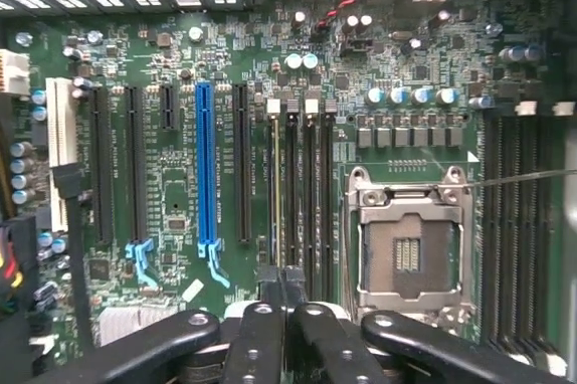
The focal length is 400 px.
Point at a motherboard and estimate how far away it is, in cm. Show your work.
Location: (245, 142)
Edges: (19, 189), (561, 162)
Size in the image = sqrt((561 - 19)**2 + (189 - 162)**2) = 543 px
True size ~ 31.5 cm
Depth = focal length * true size / size in the image = 400 * 31.5 / 543 = 23.2 cm
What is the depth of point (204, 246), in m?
0.22
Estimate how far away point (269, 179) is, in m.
0.23
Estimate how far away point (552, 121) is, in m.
0.23
